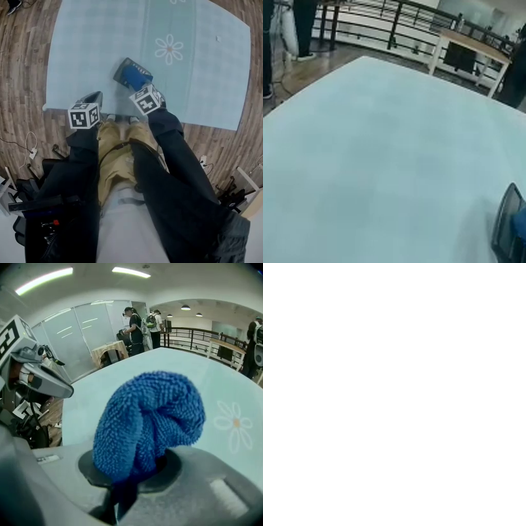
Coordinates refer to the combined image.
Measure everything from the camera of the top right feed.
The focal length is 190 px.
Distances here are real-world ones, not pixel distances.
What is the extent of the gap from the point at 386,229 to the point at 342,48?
3.862 meters

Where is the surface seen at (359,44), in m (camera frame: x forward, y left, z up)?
(3.749, 0.683, 1.566)

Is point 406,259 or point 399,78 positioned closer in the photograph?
point 406,259

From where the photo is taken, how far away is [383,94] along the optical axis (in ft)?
1.528

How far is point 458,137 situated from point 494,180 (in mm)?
124

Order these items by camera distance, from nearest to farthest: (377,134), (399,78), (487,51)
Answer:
(377,134)
(399,78)
(487,51)

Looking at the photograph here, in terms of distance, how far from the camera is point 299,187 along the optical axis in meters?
0.229

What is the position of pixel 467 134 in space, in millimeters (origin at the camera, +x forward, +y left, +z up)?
(396, -151, -2)

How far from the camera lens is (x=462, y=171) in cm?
29.1

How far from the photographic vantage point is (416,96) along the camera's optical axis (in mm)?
502

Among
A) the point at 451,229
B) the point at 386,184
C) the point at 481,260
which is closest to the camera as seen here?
the point at 481,260

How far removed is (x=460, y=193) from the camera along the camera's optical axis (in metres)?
0.251

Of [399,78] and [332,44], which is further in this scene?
[332,44]

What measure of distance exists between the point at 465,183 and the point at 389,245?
0.494ft

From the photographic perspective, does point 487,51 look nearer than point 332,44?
Yes

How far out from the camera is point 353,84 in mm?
484

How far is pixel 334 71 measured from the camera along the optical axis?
20.86 inches

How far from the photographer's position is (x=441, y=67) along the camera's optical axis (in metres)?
3.598

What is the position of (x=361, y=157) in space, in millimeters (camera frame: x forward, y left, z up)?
(285, 46, -35)

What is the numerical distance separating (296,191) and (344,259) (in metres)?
0.100

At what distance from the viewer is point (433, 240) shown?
0.609ft

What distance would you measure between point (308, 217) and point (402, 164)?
0.468 ft

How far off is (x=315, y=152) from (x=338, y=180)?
0.061 m
